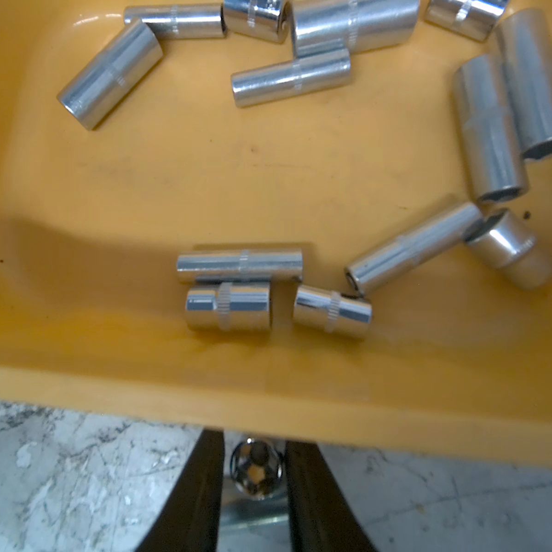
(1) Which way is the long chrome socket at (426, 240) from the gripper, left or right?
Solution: Right, as far as I can tell.
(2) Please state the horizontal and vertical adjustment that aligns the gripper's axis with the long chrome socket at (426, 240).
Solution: You'd move 0.058 m right and 0.049 m up.
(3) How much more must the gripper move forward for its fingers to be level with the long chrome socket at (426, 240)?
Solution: Around 0.036 m forward.
